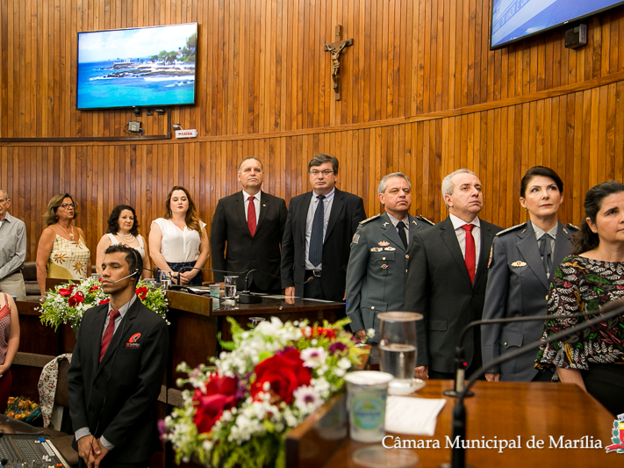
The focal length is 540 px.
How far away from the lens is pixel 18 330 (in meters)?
3.54

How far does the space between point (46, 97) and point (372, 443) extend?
753 cm

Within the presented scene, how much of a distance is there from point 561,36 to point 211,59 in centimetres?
407

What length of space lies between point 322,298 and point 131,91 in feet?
14.2

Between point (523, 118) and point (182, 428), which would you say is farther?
point (523, 118)

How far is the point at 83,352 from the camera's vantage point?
268cm

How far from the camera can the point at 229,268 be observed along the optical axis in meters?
4.55

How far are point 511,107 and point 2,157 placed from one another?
21.2 ft

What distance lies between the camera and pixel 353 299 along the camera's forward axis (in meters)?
3.17

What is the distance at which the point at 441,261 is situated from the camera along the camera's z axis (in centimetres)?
264

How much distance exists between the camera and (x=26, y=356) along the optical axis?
4074mm

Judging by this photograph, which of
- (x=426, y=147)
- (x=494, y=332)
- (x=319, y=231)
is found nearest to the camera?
(x=494, y=332)

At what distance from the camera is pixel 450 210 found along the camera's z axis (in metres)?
2.84

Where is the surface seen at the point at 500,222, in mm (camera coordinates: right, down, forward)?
(1510, -92, 4315)

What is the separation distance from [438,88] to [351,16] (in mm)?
1347

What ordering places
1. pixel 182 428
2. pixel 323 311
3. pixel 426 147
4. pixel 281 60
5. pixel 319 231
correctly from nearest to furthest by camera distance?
pixel 182 428
pixel 323 311
pixel 319 231
pixel 426 147
pixel 281 60

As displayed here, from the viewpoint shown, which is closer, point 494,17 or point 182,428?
point 182,428

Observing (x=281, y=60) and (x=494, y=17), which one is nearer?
(x=494, y=17)

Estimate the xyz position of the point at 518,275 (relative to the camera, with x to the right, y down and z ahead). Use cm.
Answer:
(91, 18, 238)

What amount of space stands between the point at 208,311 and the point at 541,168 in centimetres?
186

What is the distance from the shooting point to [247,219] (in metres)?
4.52

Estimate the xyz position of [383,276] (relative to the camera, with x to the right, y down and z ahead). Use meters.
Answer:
(0.41, 0.24, 3.11)

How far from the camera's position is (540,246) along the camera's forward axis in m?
2.44
